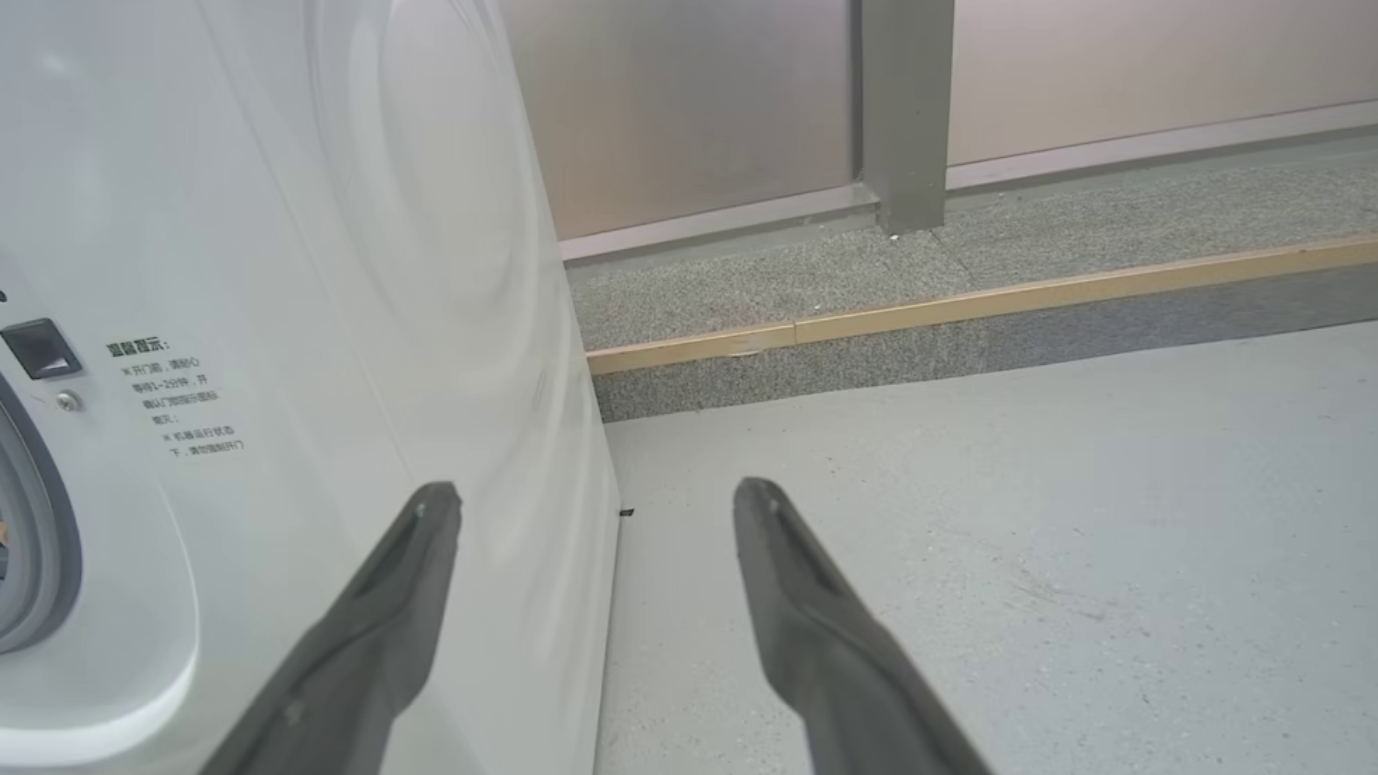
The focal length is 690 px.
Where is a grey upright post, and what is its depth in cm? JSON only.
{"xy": [905, 53], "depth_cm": 91.9}
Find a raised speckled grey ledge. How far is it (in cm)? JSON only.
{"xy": [1107, 216], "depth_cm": 95.8}
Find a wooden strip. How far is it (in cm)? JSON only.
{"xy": [1034, 295], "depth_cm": 85.6}
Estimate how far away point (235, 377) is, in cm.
22.4
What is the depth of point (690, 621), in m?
0.671
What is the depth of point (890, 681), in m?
0.071
